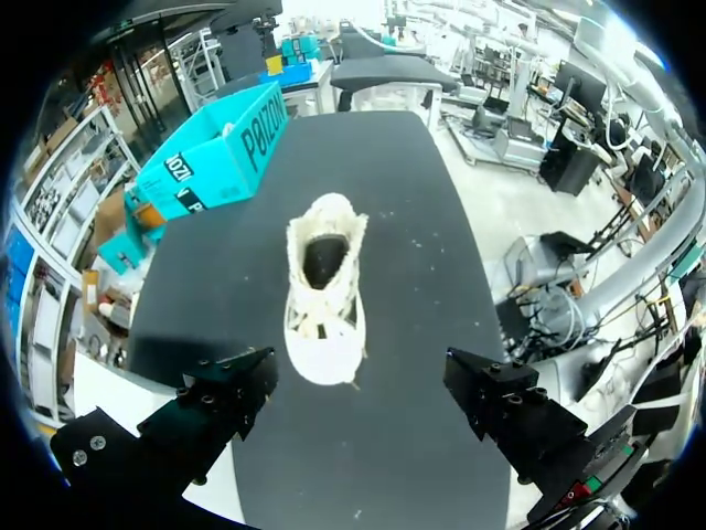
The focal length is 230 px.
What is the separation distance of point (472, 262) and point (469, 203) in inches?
50.37

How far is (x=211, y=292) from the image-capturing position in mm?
329

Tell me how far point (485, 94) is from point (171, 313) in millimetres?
3623

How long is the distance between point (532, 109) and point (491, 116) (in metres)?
0.451

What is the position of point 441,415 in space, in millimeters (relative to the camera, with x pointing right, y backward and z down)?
(95, -233, 172)

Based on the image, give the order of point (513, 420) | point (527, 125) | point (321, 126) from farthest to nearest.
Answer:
1. point (527, 125)
2. point (321, 126)
3. point (513, 420)

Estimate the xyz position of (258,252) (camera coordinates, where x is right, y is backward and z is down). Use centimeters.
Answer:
(-17.4, -36.1, -3.5)

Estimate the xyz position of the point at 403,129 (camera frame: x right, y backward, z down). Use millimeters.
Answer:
(108, -543, -392)

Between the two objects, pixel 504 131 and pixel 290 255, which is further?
pixel 504 131

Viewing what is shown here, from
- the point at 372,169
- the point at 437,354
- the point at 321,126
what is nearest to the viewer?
the point at 437,354

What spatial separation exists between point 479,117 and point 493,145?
41.0 cm

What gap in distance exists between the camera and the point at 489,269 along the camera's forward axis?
1.046 meters

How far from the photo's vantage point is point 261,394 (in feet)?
0.295

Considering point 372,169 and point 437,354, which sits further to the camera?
point 372,169

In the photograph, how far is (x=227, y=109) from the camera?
528 mm

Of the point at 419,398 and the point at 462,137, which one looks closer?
the point at 419,398

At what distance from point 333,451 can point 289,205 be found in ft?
1.319

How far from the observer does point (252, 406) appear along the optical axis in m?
0.079

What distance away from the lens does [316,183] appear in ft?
1.430

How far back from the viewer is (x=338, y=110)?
3.726 ft

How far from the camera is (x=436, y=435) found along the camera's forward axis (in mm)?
221

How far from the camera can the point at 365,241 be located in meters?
0.360

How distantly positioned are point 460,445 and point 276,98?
2.771ft
